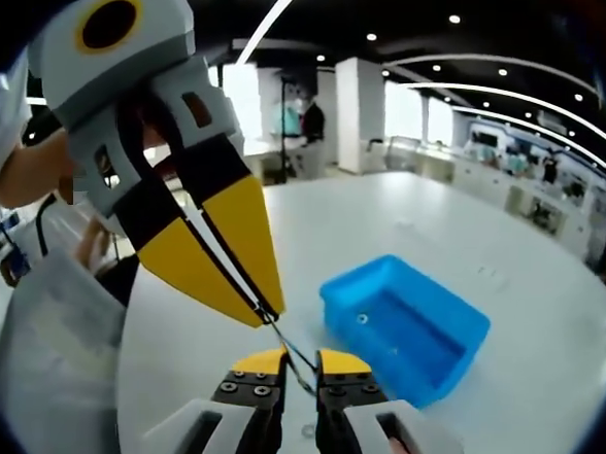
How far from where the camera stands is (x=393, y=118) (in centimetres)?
351.3

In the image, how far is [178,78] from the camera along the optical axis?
2.58 inches

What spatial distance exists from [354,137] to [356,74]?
1.119m

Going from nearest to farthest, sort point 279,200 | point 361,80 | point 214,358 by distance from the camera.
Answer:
point 214,358, point 279,200, point 361,80

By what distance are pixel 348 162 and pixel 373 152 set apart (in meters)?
0.664

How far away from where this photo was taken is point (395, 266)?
0.906ft

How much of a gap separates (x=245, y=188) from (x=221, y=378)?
218 millimetres

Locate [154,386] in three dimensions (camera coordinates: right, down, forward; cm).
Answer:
(-17.3, 18.1, 15.2)

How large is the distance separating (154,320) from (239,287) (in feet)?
0.924

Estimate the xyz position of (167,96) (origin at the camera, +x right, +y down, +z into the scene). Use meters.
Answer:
(-0.056, -0.055, 0.065)

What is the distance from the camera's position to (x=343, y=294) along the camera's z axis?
0.248 m

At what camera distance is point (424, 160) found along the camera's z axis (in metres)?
2.287

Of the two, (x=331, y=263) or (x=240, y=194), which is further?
(x=331, y=263)

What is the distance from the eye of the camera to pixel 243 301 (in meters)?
0.073

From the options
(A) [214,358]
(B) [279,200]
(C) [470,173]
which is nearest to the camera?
(A) [214,358]

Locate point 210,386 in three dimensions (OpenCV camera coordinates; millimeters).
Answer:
(-100, 170, 169)

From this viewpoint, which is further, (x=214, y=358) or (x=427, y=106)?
(x=427, y=106)

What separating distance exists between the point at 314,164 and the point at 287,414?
7.403 ft

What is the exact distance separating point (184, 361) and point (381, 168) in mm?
3059

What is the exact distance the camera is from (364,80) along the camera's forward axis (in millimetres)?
2889

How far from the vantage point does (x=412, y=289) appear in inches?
9.95

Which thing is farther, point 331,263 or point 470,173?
point 470,173

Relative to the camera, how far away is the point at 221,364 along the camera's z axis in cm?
19.6
